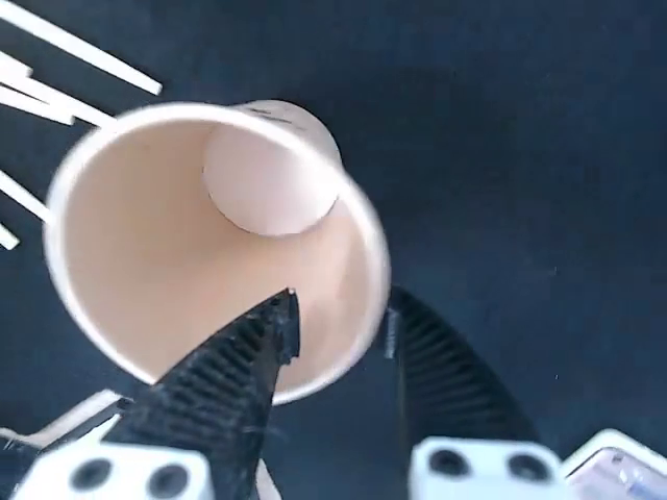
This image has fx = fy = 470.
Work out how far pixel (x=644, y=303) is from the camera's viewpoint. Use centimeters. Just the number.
19.9
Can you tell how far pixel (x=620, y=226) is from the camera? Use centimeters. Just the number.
18.5
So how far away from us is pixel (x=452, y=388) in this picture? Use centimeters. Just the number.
9.7
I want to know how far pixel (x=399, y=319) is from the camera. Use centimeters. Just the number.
12.3
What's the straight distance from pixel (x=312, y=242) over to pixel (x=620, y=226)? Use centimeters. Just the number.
12.0
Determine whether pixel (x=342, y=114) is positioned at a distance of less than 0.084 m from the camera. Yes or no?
no
